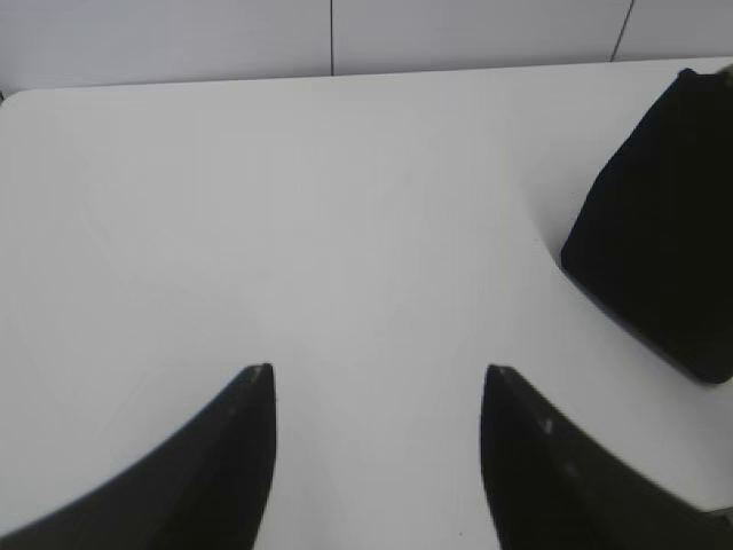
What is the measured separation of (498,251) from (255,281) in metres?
0.213

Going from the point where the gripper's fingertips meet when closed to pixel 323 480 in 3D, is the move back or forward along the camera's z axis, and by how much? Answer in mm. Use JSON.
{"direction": "forward", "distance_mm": 234}

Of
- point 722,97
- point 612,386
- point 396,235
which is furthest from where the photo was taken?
point 396,235

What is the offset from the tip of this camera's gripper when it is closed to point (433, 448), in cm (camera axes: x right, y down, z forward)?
(4.2, 9.4, 25.1)

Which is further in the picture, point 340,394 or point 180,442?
point 340,394

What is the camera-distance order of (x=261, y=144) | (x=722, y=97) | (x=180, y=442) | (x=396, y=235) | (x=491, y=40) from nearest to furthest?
(x=180, y=442), (x=722, y=97), (x=396, y=235), (x=261, y=144), (x=491, y=40)

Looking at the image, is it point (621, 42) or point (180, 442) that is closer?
point (180, 442)

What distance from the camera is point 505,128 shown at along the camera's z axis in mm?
637

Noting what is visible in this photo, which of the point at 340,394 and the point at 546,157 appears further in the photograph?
the point at 546,157

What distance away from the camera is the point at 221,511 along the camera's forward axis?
82mm

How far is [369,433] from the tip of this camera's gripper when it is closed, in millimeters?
271

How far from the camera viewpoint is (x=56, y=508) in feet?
1.110

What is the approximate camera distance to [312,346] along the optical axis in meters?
0.424

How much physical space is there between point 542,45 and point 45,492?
2.343ft

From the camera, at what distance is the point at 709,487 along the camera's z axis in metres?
0.359

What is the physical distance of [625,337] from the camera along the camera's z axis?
0.439 meters

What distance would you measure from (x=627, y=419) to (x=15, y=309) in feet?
1.502

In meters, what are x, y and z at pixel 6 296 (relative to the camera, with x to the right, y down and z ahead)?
(-0.283, 0.031, 0.447)

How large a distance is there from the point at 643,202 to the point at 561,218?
0.130 meters

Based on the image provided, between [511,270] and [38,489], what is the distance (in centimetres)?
37.5

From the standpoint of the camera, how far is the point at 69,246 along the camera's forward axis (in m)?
0.487

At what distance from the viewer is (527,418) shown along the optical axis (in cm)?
9.4

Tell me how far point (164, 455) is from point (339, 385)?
1.070 feet

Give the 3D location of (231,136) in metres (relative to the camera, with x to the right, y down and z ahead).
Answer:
(-0.145, -0.128, 0.608)

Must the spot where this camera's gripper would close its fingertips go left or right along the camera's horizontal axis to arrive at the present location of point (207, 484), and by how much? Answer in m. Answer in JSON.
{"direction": "left", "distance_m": 0.023}

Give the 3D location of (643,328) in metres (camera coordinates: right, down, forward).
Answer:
(0.211, 0.055, 0.433)

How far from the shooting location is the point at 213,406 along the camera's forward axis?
97mm
